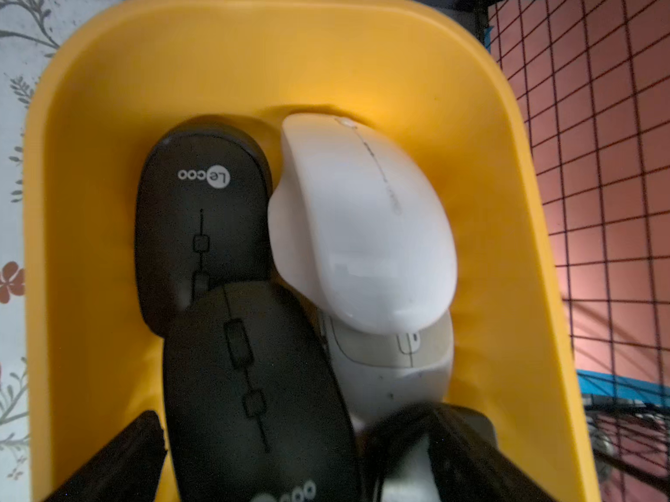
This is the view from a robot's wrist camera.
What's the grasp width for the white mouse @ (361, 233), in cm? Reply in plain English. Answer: To grasp the white mouse @ (361, 233), the gripper must open about 7.1 cm.
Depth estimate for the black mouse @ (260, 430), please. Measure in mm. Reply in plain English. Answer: The depth of the black mouse @ (260, 430) is 85 mm.
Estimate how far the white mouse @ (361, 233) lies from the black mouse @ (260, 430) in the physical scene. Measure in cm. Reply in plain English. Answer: The actual distance between the black mouse @ (260, 430) and the white mouse @ (361, 233) is close to 6.5 cm.
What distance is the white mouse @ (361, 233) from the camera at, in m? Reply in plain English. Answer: The depth of the white mouse @ (361, 233) is 0.097 m.
